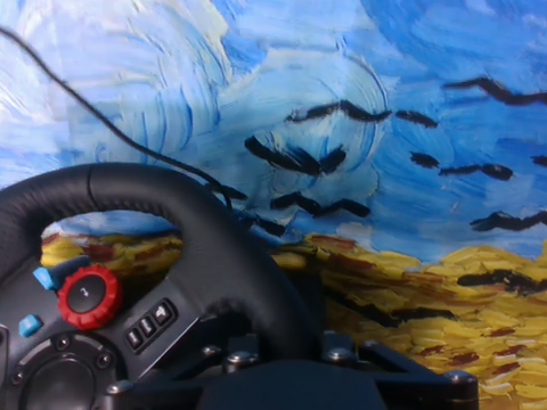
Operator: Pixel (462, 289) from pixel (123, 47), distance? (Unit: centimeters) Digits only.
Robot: 29.4
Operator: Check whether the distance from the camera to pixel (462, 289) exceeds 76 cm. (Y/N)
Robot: N
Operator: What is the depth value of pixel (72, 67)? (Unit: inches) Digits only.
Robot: 13.5
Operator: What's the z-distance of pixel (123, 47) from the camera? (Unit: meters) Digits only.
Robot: 0.332
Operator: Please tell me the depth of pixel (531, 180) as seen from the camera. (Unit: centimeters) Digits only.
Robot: 33.8
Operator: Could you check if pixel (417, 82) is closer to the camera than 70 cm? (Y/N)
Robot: Y
